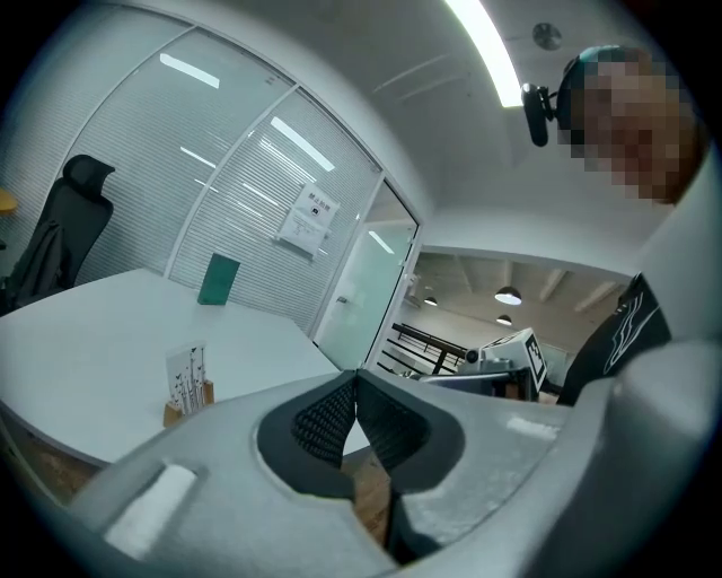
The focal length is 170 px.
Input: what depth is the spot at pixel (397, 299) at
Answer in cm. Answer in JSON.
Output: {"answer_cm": 212.3}
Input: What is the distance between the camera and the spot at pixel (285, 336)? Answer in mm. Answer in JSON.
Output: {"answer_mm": 823}
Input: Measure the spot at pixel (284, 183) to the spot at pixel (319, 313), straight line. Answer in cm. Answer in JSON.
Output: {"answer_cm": 104.8}
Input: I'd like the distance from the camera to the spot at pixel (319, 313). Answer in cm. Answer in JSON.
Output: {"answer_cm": 142.7}
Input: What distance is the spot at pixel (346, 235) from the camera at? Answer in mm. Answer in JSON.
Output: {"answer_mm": 1466}
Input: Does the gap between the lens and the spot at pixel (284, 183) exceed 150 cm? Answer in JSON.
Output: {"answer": false}
